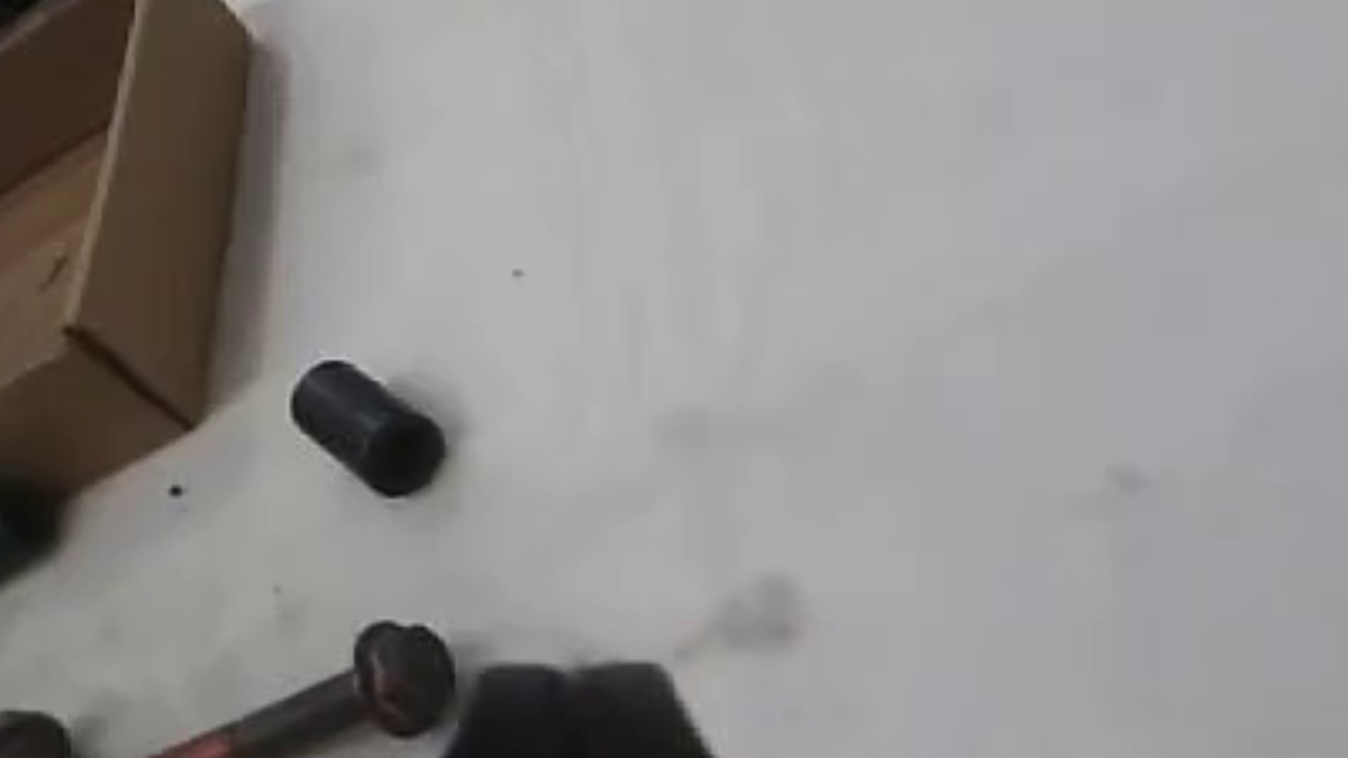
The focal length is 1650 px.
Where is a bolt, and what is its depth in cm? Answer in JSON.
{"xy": [294, 715], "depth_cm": 29.7}
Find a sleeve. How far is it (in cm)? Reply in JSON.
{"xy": [372, 426], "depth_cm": 31.8}
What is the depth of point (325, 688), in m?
0.295
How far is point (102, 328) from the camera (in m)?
0.360
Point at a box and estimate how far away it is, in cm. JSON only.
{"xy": [163, 203], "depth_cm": 39.4}
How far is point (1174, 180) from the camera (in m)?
0.255
